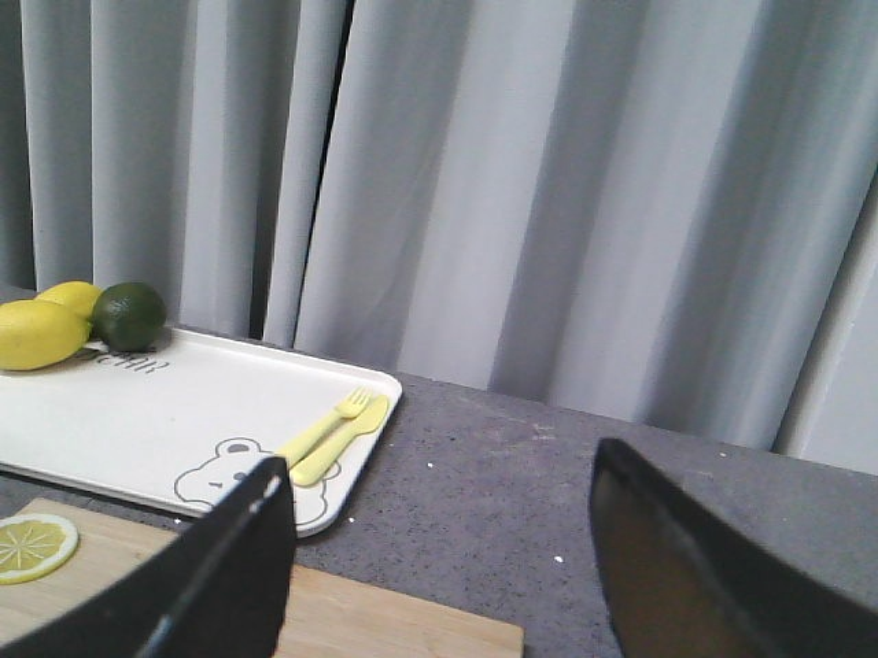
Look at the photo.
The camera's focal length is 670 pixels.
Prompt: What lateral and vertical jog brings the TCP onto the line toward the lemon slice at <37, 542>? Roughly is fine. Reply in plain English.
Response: 240 millimeters left and 198 millimeters down in the gripper's frame.

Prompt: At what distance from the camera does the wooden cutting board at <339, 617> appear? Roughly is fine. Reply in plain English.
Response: I'd estimate 389 millimeters.

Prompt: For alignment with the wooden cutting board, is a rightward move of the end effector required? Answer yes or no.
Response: No.

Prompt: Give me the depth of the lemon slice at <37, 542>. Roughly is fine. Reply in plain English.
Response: It's roughly 404 millimeters from the lens.

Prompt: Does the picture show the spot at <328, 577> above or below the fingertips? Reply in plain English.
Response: The spot at <328, 577> appears below the fingertips in the picture.

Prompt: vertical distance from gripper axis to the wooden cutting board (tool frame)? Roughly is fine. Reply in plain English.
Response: The wooden cutting board is 228 millimeters down.

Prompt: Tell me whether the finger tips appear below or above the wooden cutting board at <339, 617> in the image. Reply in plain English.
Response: The finger tips appear above the wooden cutting board at <339, 617> in the image.

